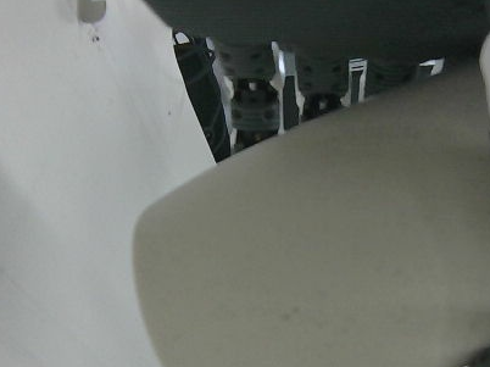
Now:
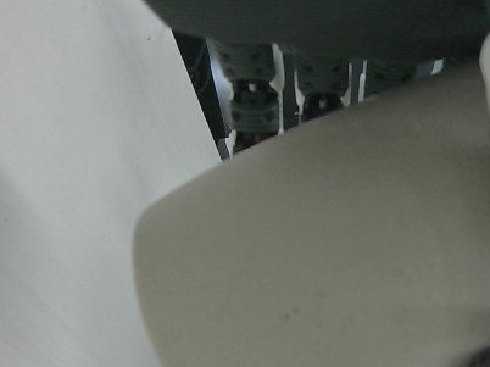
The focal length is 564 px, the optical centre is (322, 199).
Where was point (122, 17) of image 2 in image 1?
[145, 99]
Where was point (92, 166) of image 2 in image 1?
[119, 251]
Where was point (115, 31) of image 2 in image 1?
[138, 114]
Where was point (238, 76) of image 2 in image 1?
on the gripper
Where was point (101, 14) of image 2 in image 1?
[126, 101]
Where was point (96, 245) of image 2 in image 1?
[125, 327]
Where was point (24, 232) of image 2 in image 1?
[61, 329]
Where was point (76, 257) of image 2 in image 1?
[106, 343]
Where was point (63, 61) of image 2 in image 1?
[93, 156]
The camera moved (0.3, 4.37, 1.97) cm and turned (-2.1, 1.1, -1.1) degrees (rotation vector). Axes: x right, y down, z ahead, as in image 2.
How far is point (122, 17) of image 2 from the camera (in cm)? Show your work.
Match in image 1: (145, 99)
Lens distortion: small
Corrected for the turn = (145, 99) rotated by (2.1, -1.1, 1.1) degrees = (134, 73)
Disparity in y = 73 - 17 = 56 px
Pixels from centre = 73 - 199 = -126 px
Depth = (focal length * move down - pixels from centre * move ahead) / disparity = (564 * 4.37 - (-126) * 1.97) / 56 = (2464.68 - (-248.22)) / 56 = 2712.9 / 56 = 48.4 cm
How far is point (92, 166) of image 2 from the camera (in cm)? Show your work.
Match in image 1: (119, 251)
Lens distortion: small
Corrected for the turn = (119, 251) rotated by (2.1, -1.1, 1.1) degrees = (106, 226)
Disparity in y = 226 - 166 = 60 px
Pixels from centre = 226 - 199 = 27 px
Depth = (focal length * move down - pixels from centre * move ahead) / disparity = (564 * 4.37 - 27 * 1.97) / 60 = (2464.68 - 53.19) / 60 = 2411.49 / 60 = 40.2 cm
